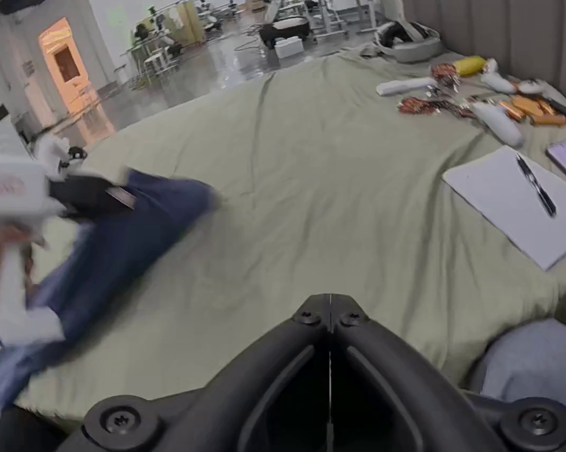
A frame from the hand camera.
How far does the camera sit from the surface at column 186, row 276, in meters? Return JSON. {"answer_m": 0.431}
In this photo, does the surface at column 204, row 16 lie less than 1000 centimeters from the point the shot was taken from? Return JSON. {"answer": true}
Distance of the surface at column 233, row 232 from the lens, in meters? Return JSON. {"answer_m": 0.468}
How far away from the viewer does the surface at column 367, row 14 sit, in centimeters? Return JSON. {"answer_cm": 388.6}
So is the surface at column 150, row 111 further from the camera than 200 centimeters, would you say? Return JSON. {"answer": true}
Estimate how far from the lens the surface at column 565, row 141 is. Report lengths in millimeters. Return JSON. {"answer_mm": 339}
